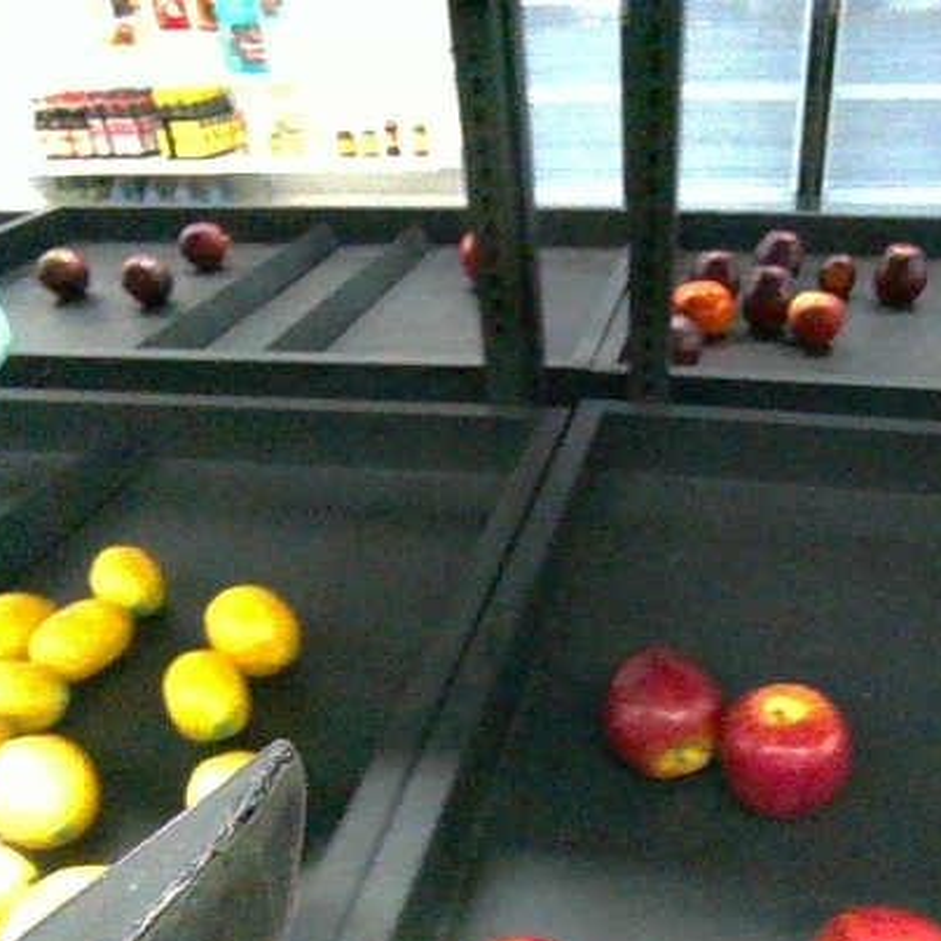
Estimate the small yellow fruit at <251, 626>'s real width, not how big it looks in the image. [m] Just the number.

0.055

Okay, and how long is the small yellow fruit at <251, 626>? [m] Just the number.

0.078

